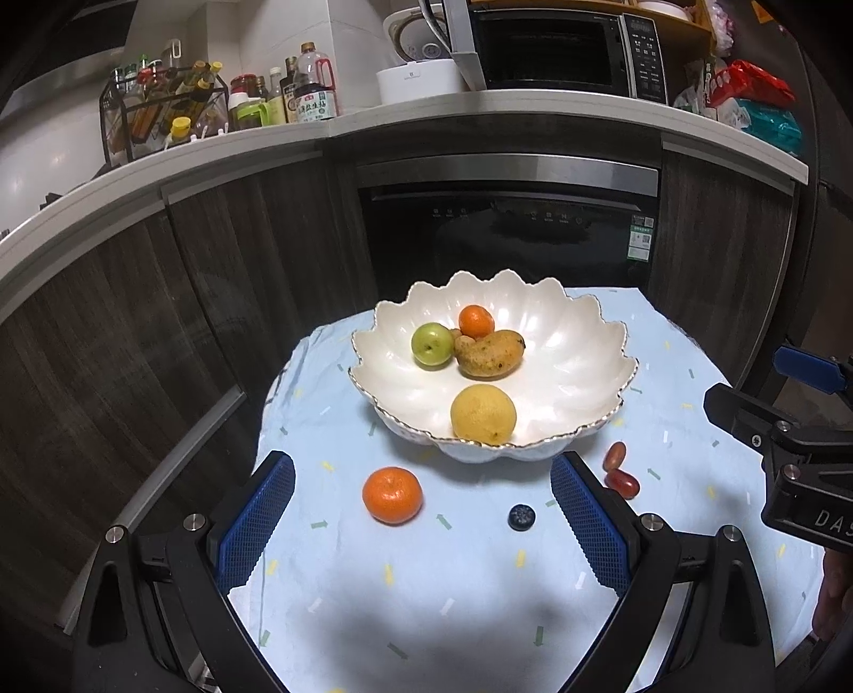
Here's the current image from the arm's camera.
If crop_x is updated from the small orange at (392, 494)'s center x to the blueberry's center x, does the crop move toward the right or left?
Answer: right
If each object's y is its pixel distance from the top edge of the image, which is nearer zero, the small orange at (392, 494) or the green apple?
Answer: the green apple
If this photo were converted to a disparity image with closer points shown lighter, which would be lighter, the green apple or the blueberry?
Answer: the blueberry
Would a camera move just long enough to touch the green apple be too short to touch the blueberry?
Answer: no
